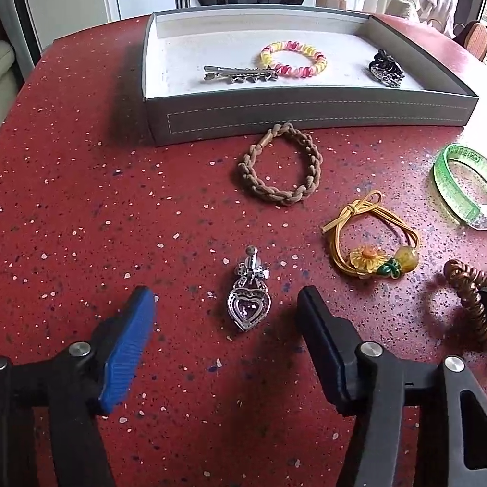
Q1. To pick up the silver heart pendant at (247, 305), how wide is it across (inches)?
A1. 0.7 inches

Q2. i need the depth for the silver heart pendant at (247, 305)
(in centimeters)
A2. 12.3 centimeters

